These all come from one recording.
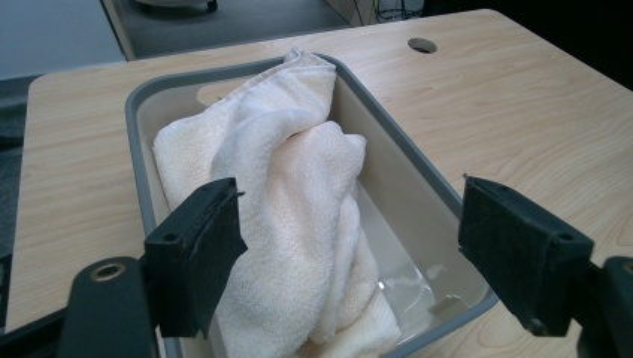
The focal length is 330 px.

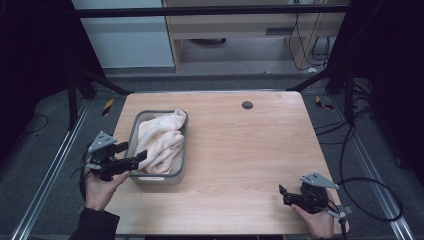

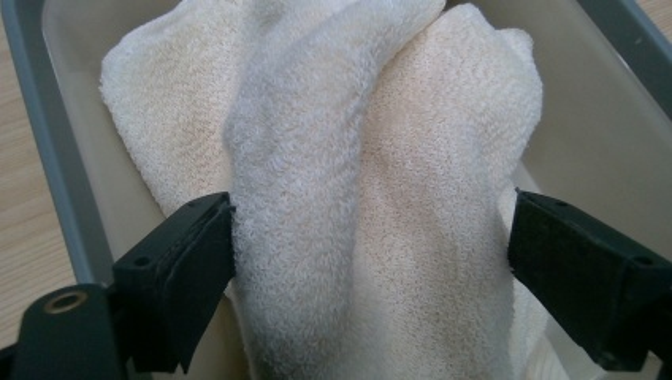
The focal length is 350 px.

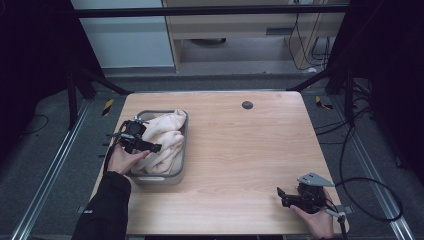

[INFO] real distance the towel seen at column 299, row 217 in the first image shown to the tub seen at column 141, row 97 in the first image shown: 6.6 inches
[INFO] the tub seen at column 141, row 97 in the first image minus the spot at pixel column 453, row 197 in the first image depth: 1.7 inches
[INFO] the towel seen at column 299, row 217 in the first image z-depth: 8.5 inches
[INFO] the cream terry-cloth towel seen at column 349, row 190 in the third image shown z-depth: 3.2 inches
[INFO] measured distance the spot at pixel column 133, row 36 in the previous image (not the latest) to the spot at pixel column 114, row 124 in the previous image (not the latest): 1.4 inches
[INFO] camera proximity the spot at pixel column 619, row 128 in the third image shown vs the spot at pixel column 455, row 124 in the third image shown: the spot at pixel column 455, row 124 in the third image shown
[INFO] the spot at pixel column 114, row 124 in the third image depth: 5.3 inches
